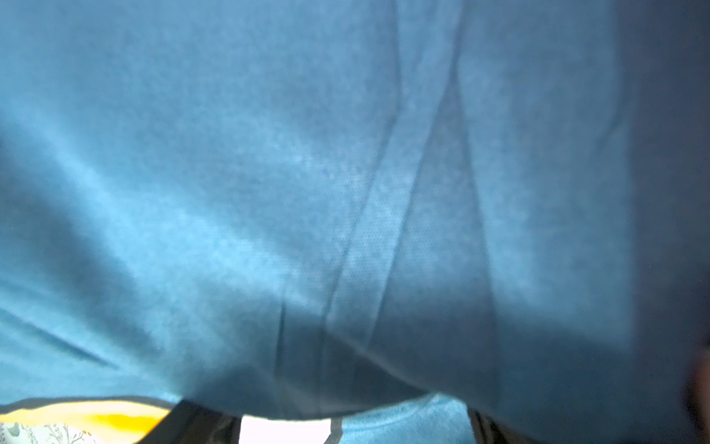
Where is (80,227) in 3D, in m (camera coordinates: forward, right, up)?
(0.064, -0.063, -0.001)

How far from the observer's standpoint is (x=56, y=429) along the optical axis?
9.86 inches

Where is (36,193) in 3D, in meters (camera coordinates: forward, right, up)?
(0.061, -0.070, 0.006)

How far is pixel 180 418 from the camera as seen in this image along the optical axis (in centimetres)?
6.7

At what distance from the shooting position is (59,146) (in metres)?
0.059

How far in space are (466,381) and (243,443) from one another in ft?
0.417

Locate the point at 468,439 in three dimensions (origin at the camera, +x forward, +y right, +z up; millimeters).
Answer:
(117, 47, -83)

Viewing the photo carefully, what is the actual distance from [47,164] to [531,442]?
0.395 ft

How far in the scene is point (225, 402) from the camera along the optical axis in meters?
0.081

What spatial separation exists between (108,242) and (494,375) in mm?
101

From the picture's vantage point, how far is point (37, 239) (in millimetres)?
65

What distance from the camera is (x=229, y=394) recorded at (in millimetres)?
81

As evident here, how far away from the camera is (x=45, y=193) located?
6.1 cm

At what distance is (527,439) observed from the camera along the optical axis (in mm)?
64

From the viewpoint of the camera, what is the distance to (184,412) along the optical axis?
68mm
